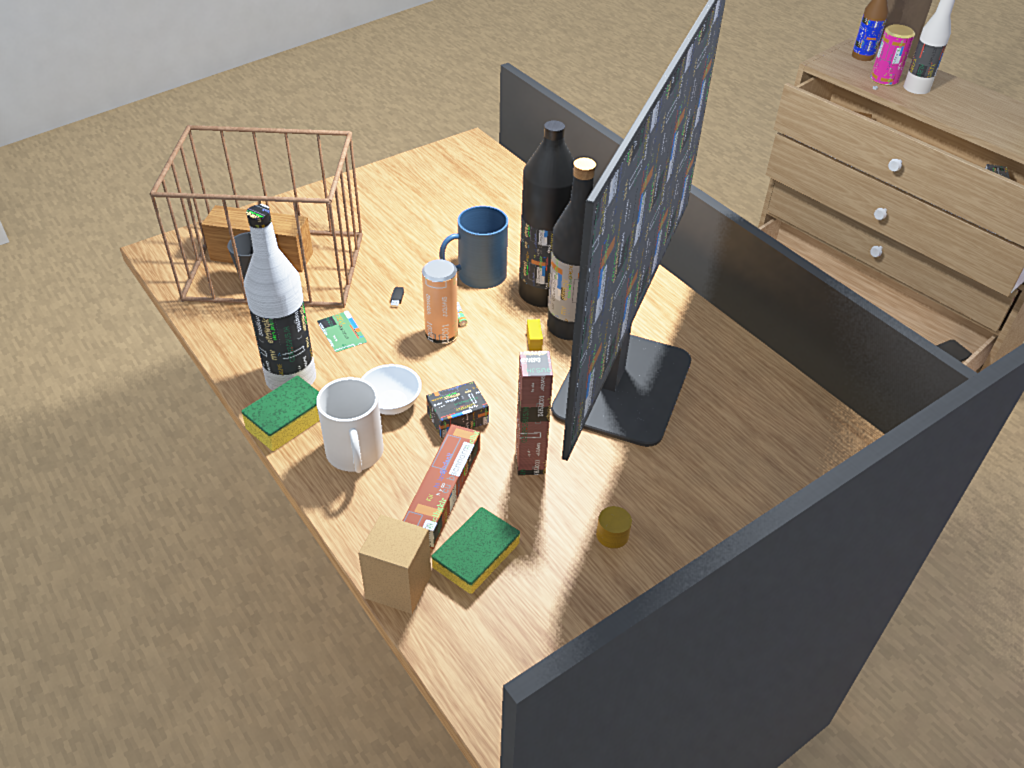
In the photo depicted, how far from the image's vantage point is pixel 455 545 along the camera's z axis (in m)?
1.176

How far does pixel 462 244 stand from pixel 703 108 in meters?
0.437

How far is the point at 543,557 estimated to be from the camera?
1198mm

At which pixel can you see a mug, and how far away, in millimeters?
(480, 250), 1527 millimeters

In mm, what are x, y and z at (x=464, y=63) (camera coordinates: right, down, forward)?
(-192, -1293, 3753)

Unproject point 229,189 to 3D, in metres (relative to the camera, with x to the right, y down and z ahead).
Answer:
(-0.932, -0.642, 3.069)

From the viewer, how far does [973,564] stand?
6.828ft

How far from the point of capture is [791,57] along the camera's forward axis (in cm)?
386.5

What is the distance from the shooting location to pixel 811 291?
1461 mm

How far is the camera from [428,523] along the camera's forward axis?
1182mm

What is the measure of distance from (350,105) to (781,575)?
2920 millimetres

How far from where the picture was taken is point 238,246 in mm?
1545

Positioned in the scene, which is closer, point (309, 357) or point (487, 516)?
point (487, 516)

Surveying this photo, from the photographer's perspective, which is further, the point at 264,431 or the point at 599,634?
the point at 264,431

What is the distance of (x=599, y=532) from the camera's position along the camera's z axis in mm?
1207

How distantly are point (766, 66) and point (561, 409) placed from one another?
2.934m

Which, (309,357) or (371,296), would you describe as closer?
(309,357)

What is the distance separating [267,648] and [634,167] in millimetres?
1337

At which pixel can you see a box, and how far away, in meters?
(395, 563), 1.070 meters
